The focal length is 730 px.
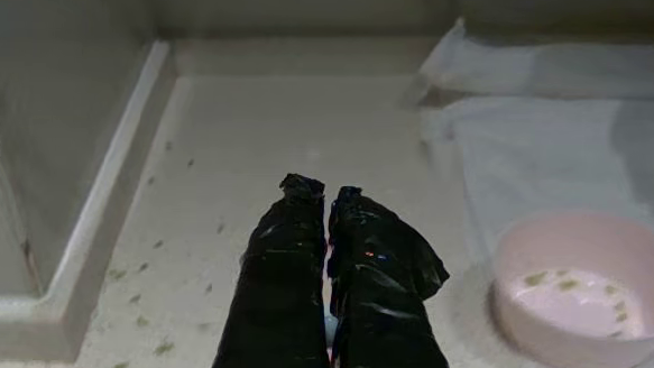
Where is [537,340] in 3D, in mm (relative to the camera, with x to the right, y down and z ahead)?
(129, 97, 457)

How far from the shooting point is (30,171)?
43.1 cm

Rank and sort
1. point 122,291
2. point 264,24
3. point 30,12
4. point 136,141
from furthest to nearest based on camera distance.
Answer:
1. point 264,24
2. point 136,141
3. point 122,291
4. point 30,12

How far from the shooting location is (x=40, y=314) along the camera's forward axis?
44.1 centimetres

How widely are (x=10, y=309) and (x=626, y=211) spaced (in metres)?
0.461

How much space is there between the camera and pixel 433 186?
0.630 m

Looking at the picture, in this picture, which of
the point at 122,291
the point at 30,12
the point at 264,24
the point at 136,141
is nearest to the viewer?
the point at 30,12

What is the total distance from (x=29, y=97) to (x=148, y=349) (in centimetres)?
17.8

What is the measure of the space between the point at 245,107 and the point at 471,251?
0.291 metres

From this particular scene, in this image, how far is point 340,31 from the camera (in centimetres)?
80.1

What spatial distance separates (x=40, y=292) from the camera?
1.464 ft

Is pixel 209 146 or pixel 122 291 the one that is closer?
pixel 122 291

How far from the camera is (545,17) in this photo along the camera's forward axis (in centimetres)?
79.6

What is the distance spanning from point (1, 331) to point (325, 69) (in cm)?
45.9

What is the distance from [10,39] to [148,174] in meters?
0.254

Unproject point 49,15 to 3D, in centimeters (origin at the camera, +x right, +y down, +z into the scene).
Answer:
(-17.9, -10.9, 47.0)

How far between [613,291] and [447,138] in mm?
218

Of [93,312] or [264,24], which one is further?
[264,24]

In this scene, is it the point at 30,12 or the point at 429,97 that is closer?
the point at 30,12

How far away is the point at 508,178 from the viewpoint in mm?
631

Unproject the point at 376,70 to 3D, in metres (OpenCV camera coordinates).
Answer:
(0.049, -0.117, 0.791)

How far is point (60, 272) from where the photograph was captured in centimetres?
47.0

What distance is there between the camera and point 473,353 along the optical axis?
479mm
